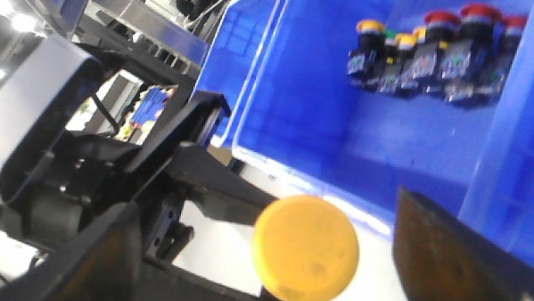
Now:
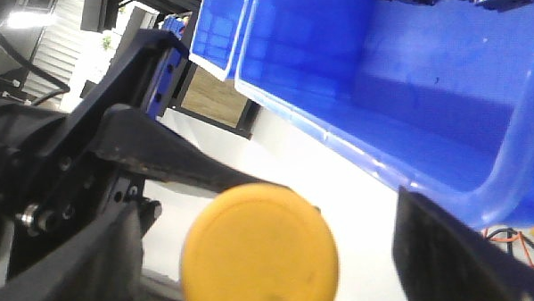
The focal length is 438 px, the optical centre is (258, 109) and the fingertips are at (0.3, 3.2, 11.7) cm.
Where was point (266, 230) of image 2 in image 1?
[311, 221]
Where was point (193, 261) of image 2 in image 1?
[262, 240]
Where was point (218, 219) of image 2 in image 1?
[279, 214]
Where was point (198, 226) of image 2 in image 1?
[263, 215]
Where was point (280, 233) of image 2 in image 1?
[321, 224]
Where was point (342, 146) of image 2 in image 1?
[338, 202]
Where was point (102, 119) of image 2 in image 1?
[175, 149]
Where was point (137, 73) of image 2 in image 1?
[194, 122]
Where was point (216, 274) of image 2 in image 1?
[277, 247]
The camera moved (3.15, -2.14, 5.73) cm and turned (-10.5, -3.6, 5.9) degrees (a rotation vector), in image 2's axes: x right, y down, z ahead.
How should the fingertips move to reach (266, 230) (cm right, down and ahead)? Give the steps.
Same point in image 1: (311, 221)
Lens distortion: small
With the camera's turn undone = (311, 221) rotated by (10.5, 3.6, -5.9) degrees = (344, 132)
Shift in y = 132 - 230 = -98 px
Pixels from centre = 132 - 109 = 23 px
Depth = (focal length · move down - pixels from centre · move ahead) / shift = (438 · (-2.14) - 23 · 5.73) / (-98) = (-937.32 - 131.79) / (-98) = -1069.11 / (-98) = 10.9 cm
Right of the camera = (x - centre x) · depth / focal length = (266 - 258) · 10.9 / 438 = 0.2 cm
Down from the camera = (y - centre y) · depth / focal length = (230 - 109) · 10.9 / 438 = 3.0 cm
Offset = (right, down, depth) - fingertips = (0.2, 3.0, 10.9) - (0.3, 3.2, 11.7) = (-0.1, -0.2, -0.8) cm
Would the fingertips close on that exact spot? yes
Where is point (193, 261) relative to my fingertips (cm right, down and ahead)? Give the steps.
Same point in image 1: (262, 240)
Lens distortion: small
With the camera's turn undone = (262, 240) rotated by (10.5, 3.6, -5.9) degrees = (298, 154)
Shift in y = 154 - 261 = -107 px
Pixels from centre = 154 - 109 = 45 px
Depth = (focal length · move down - pixels from centre · move ahead) / shift = (438 · (-2.14) - 45 · 5.73) / (-107) = (-937.32 - 257.85) / (-107) = -1195.17 / (-107) = 11.2 cm
Right of the camera = (x - centre x) · depth / focal length = (193 - 258) · 11.2 / 438 = -1.7 cm
Down from the camera = (y - centre y) · depth / focal length = (261 - 109) · 11.2 / 438 = 3.9 cm
Offset = (right, down, depth) - fingertips = (-1.7, 3.9, 11.2) - (0.3, 3.2, 11.7) = (-2.0, 0.7, -0.5) cm
Would the fingertips close on that exact spot? yes
